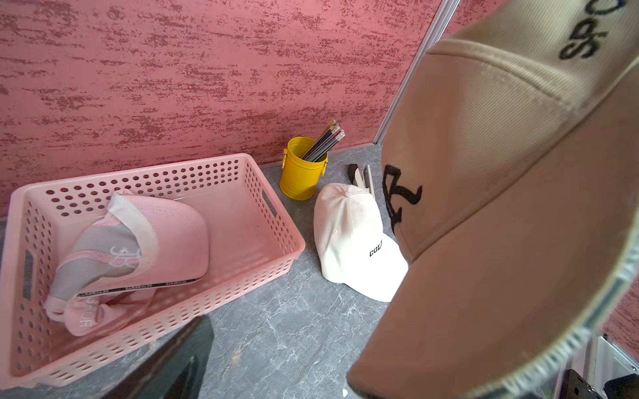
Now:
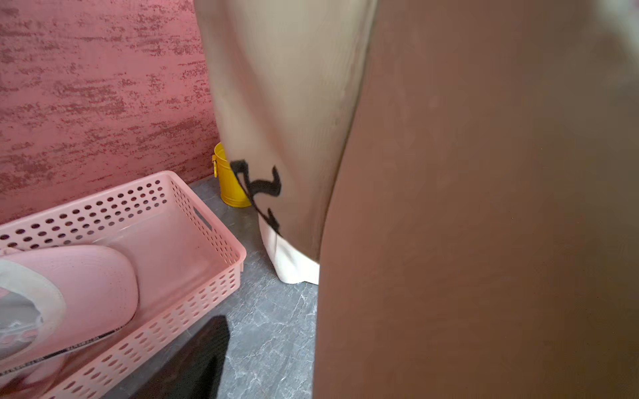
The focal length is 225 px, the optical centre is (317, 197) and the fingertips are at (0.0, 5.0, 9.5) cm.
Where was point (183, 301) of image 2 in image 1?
[252, 271]
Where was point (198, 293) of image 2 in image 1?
[264, 268]
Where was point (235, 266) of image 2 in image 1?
[296, 253]
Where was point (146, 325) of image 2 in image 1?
[223, 284]
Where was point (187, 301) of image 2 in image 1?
[255, 272]
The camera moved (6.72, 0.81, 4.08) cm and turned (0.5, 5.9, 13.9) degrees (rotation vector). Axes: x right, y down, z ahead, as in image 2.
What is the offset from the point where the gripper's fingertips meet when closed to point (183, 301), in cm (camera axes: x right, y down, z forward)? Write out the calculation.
Match in image 1: (252, 271)
Lens distortion: small
With the camera's turn undone = (252, 271) rotated by (-0.5, -5.9, -13.9) degrees = (247, 292)
Disparity in x = 247 - 183 = 64 px
Pixels from centre = 247 - 317 = -70 px
Depth = (focal length × move right - pixels from centre × move ahead) / disparity = (225 × 6.72 - (-70) × 4.08) / 64 = (1512 - (-285.6)) / 64 = 1797.6 / 64 = 28.1 cm
Right of the camera ≈ -16.7 cm
Down from the camera ≈ 12.1 cm
Offset = (right, down, depth) - fingertips = (-16.7, 12.1, 28.1) - (0.0, 5.0, 9.5) = (-16.7, 7.1, 18.6) cm
Is that point where the fingertips would close? no
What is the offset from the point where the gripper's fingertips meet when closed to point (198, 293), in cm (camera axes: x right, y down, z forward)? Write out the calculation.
Match in image 1: (264, 268)
Lens distortion: small
With the camera's turn undone = (264, 268) rotated by (-0.5, -5.9, -13.9) degrees = (259, 286)
Disparity in x = 259 - 198 = 61 px
Pixels from centre = 259 - 317 = -58 px
Depth = (focal length × move right - pixels from centre × move ahead) / disparity = (225 × 6.72 - (-58) × 4.08) / 61 = (1512 - (-236.64)) / 61 = 1748.64 / 61 = 28.7 cm
Right of the camera ≈ -15.1 cm
Down from the camera ≈ 11.4 cm
Offset = (right, down, depth) - fingertips = (-15.1, 11.4, 28.7) - (0.0, 5.0, 9.5) = (-15.1, 6.4, 19.2) cm
Is that point where the fingertips would close? no
